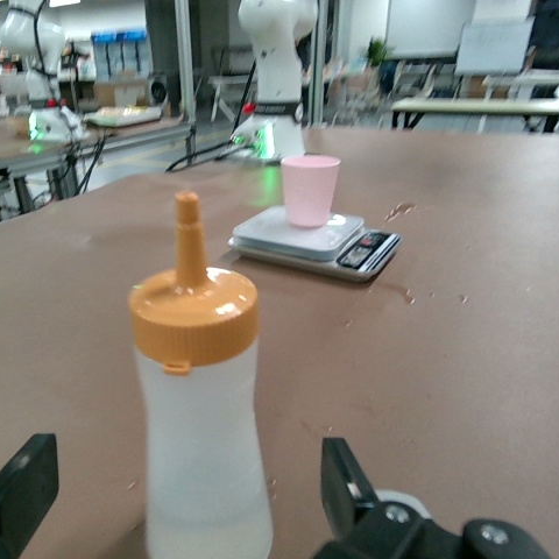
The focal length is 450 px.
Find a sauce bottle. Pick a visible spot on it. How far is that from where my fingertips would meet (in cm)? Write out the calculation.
Where the fingertips would meet: at (193, 445), depth ≈ 16.4 cm
Sauce bottle: at (199, 412), depth ≈ 18.2 cm
Ahead = object depth − fingertip depth = 18.2 − 16.4 = 1.8 cm
Right of the fingertips ≈ 0.1 cm
Down from the fingertips ≈ -0.7 cm
Distance = √(ahead² + right² + down²) = √(1.8² + 0.1² + (-0.7)²) = 1.9 cm
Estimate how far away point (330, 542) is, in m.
0.09
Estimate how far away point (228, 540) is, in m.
0.22
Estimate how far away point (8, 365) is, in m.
0.41
